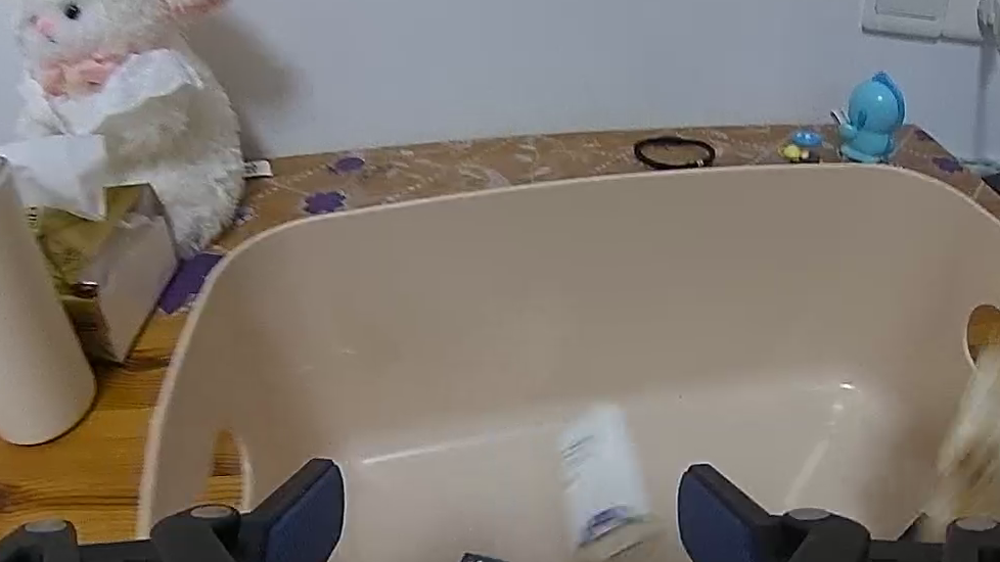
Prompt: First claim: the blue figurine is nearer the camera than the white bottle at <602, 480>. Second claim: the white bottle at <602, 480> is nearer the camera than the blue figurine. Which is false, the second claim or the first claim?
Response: The first claim.

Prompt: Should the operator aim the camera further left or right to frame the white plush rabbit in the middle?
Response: Left.

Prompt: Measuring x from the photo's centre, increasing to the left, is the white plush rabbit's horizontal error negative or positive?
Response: Positive.

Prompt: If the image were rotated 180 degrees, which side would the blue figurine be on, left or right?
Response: Left.

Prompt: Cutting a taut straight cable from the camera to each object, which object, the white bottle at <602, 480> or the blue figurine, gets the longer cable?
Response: The blue figurine.

